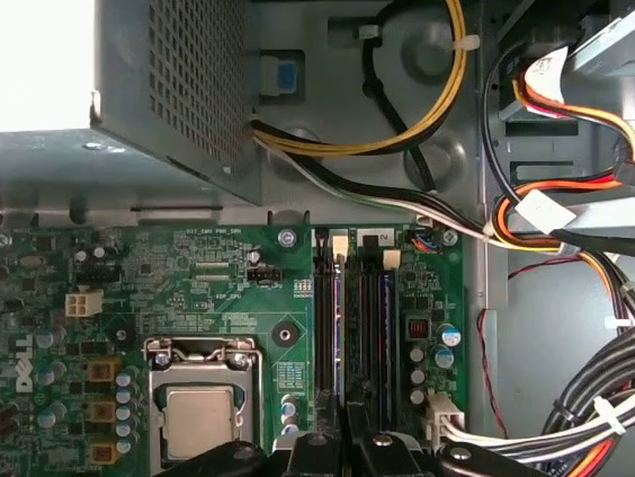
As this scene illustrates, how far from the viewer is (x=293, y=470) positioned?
0.09 meters

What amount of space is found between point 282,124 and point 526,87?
10.7cm

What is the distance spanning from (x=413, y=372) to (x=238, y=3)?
16.1 cm

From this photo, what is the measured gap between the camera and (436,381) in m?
0.19

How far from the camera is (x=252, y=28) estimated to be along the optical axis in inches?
7.72

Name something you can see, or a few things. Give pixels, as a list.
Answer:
- ram (343,332)

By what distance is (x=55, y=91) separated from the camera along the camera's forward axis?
0.06m

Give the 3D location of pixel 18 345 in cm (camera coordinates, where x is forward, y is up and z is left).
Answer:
(20.3, -4.9, 13.8)

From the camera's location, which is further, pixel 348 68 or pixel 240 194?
pixel 348 68

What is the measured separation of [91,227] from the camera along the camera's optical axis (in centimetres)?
20.3

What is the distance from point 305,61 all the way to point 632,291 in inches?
6.54

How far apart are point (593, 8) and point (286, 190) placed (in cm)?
13.4

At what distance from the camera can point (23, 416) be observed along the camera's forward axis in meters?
0.20

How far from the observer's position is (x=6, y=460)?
0.665 ft

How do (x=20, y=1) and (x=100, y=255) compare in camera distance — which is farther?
(x=100, y=255)

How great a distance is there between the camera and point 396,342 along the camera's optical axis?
18.8 cm

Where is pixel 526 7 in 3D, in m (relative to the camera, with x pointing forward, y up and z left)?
(0.174, 0.091, -0.082)

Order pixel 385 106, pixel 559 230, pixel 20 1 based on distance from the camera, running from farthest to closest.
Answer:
1. pixel 385 106
2. pixel 559 230
3. pixel 20 1
